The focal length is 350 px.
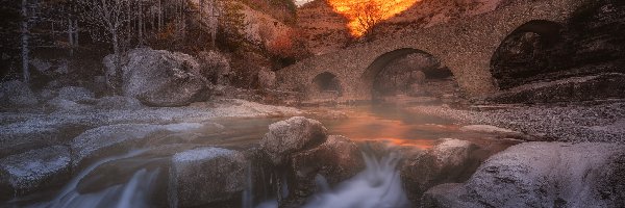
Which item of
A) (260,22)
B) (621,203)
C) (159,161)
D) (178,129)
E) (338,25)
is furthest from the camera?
(338,25)

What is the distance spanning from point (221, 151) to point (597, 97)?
1340 centimetres

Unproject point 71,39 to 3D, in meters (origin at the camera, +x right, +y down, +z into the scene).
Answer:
(-11.48, -3.10, 16.52)

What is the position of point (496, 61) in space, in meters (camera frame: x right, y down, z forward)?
(11.11, -2.55, 20.95)

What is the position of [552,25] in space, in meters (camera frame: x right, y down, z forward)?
(10.72, -3.51, 15.48)

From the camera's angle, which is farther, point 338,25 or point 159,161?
point 338,25

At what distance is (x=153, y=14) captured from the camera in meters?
20.7

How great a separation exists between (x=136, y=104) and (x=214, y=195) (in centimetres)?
888

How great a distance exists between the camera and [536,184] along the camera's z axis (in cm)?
458

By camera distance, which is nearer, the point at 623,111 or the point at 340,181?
the point at 340,181

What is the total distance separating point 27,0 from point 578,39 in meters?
24.5

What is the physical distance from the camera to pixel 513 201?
453 cm

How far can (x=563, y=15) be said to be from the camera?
47.7 feet

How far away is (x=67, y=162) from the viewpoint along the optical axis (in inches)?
251

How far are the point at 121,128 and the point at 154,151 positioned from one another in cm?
137

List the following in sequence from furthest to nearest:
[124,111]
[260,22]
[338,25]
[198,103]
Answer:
1. [338,25]
2. [260,22]
3. [198,103]
4. [124,111]

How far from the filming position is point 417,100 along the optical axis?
2519cm

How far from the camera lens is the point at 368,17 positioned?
125 feet

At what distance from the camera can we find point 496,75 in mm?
20453

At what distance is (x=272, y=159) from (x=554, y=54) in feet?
55.5

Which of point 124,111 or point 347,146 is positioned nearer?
point 347,146

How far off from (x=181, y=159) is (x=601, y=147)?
6354 millimetres

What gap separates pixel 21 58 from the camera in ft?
49.7
